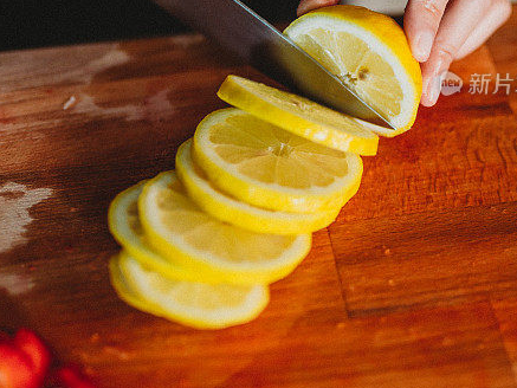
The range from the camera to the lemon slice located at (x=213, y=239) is 44.4 centimetres.
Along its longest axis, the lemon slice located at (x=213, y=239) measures 5.8 centimetres.
